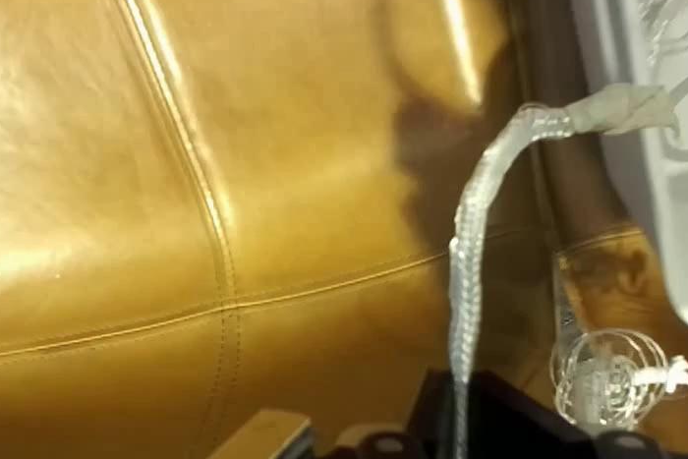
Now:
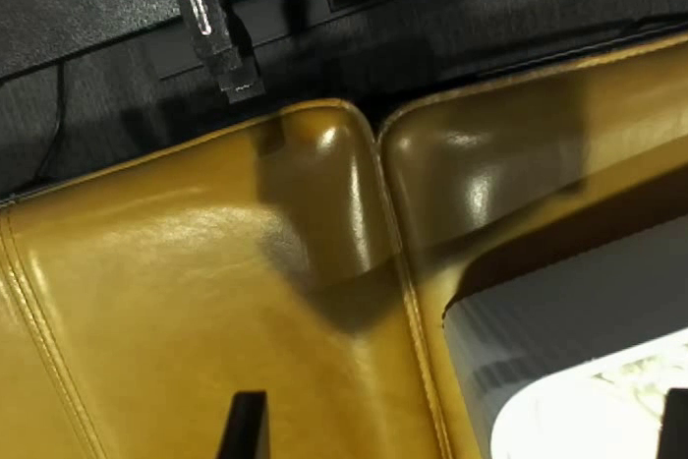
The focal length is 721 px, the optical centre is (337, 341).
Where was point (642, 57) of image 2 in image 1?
out of view
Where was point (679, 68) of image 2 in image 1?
out of view
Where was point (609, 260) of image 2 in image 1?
out of view
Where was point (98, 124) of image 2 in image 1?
out of view
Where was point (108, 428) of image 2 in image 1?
out of view
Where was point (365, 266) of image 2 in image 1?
out of view
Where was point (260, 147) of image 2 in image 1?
out of view
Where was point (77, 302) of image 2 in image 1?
out of view
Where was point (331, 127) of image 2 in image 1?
out of view
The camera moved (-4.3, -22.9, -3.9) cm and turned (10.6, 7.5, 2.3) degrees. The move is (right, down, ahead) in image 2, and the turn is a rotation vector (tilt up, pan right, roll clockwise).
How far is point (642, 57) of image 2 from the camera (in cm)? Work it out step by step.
Same point in image 1: out of view, so can't triangulate
Depth ≈ 40.9 cm
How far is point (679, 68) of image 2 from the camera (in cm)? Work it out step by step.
Same point in image 1: out of view, so can't triangulate
Depth ≈ 40.4 cm
